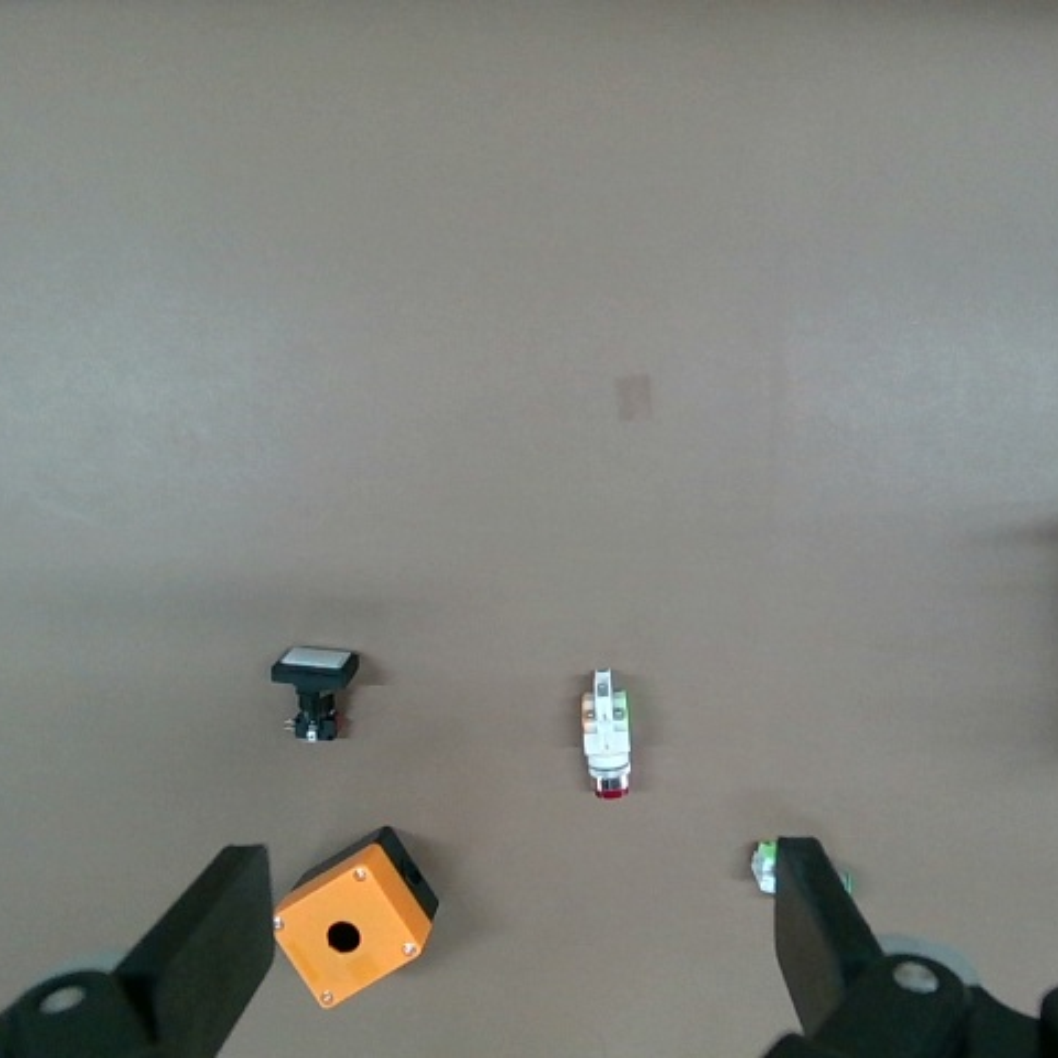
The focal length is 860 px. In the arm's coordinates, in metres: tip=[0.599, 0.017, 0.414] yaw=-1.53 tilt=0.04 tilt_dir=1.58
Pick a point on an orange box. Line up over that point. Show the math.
Orange box: at (358, 915)
Where the gripper would land: (590, 576)
Gap right in the image ≈ -0.149 m
Gap up in the image ≈ -0.207 m
Image right, in the arm's axes = (cos(yaw), sin(yaw)) = (cos(-1.53), sin(-1.53)) = (0.041, -0.999)
Image up, in the arm's axes = (-sin(yaw), cos(yaw)) = (0.999, 0.041)
Move = gap right · image right + gap up · image up = -0.149 · (0.041, -0.999) + (-0.207) · (0.999, 0.041) = (-0.213, 0.140) m
New position = tip + move = (0.599, 0.017) + (-0.213, 0.140) = (0.386, 0.157) m
Distance to move = √((-0.213)² + 0.140²) = 0.255 m
Lined up before the move (within 0.02 m)? 0.255 ≥ 0.02, so no
